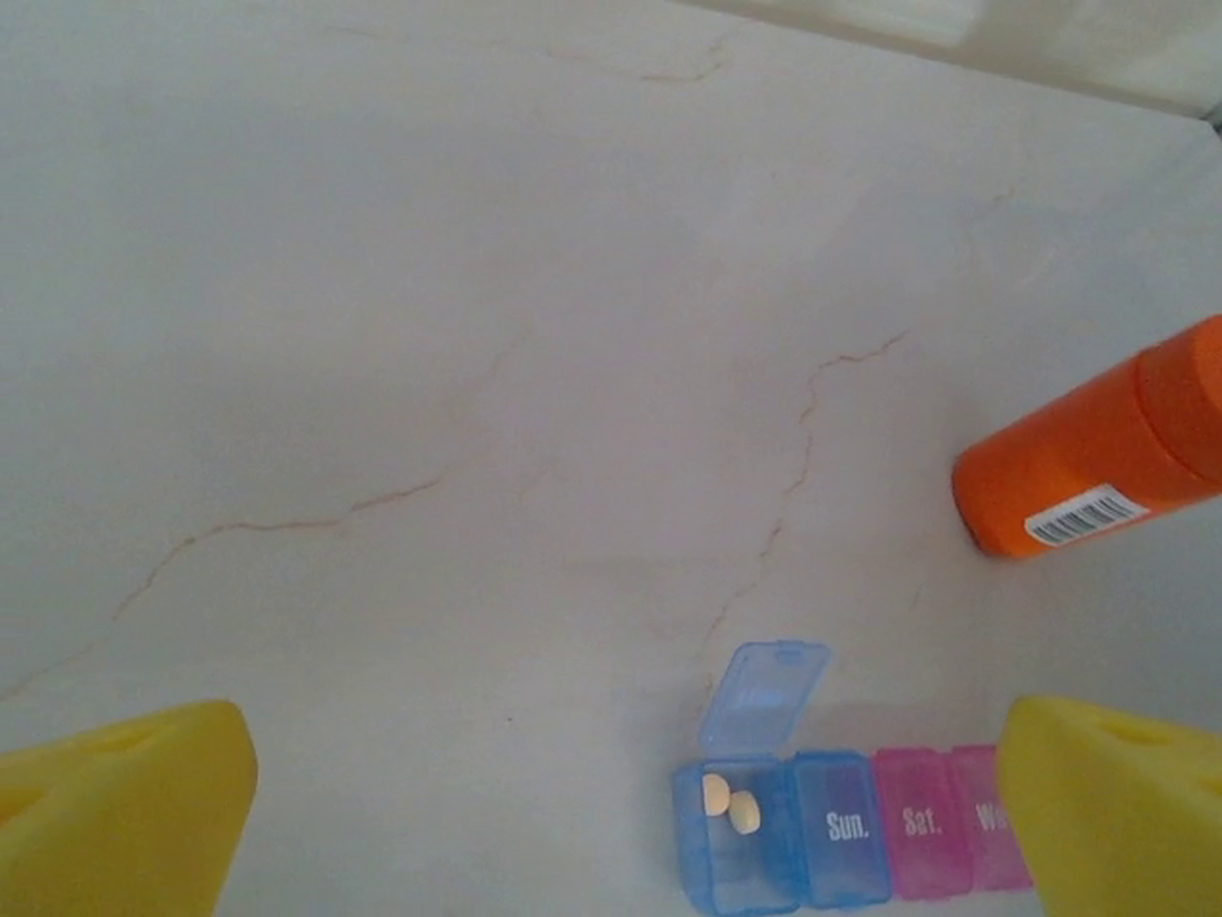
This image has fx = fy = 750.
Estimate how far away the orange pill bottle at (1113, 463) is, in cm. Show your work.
True size ≈ 4.9 cm
Edge pixels: (1077, 388), (1141, 520)
Apparent size = √((1141 - 1077)² + (520 - 388)²) = 147 px
Distance = focal length · true size / apparent size = 750 · 4.9 / 147 = 25.0 cm
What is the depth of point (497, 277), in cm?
28.0
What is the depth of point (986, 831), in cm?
22.2
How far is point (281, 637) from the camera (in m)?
0.202
